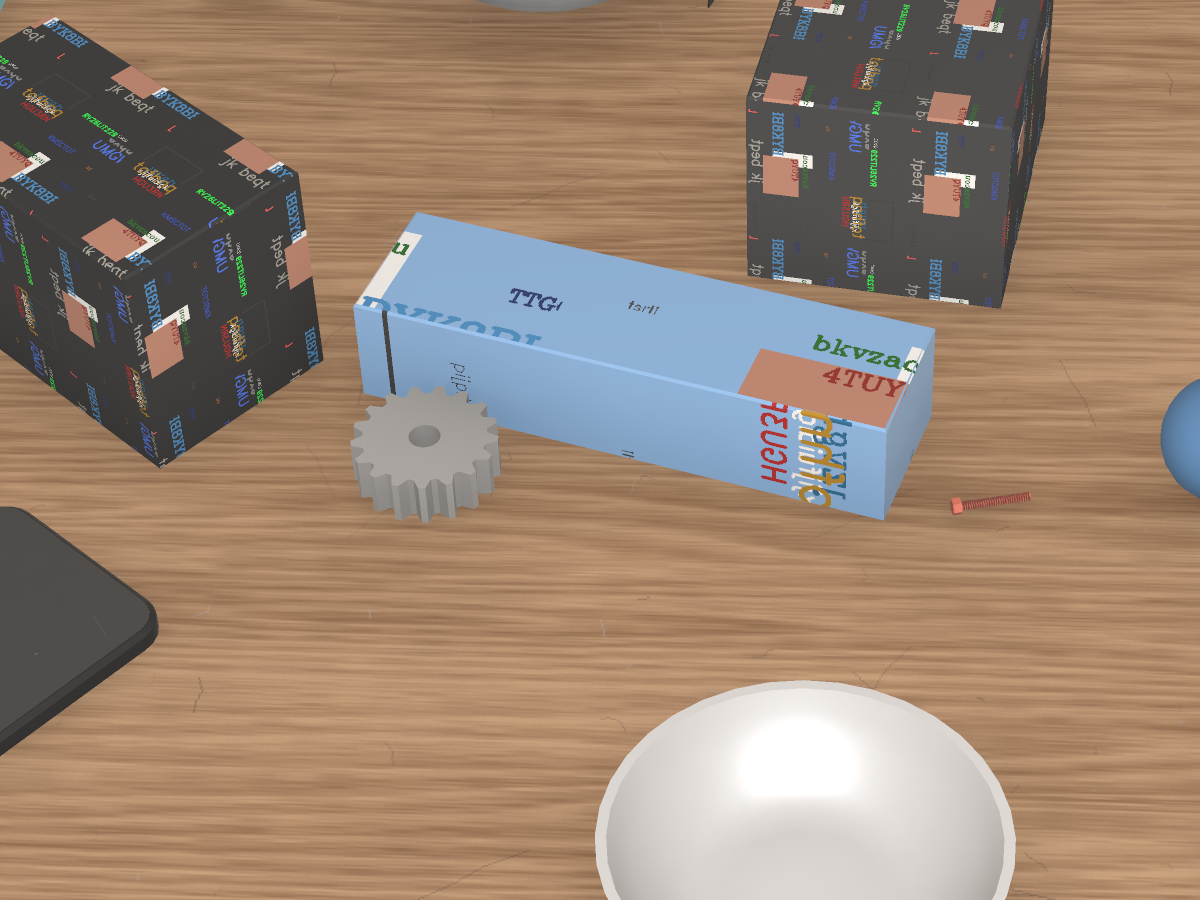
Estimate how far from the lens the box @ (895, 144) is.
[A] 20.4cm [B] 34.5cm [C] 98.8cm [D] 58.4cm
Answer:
[C] 98.8cm
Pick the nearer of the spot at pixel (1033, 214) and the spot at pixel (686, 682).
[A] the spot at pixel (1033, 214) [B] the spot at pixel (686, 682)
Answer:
[B] the spot at pixel (686, 682)
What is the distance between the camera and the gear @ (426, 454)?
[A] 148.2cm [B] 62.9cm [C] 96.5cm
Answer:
[C] 96.5cm
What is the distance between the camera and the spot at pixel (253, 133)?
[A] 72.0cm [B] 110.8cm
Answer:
[B] 110.8cm
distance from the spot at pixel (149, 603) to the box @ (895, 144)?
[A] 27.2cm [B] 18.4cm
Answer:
[A] 27.2cm
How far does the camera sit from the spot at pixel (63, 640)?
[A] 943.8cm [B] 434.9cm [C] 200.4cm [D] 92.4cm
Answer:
[D] 92.4cm
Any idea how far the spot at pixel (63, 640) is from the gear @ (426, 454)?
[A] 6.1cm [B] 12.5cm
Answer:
[B] 12.5cm
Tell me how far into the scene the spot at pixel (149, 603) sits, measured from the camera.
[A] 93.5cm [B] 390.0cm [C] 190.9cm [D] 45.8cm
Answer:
[A] 93.5cm
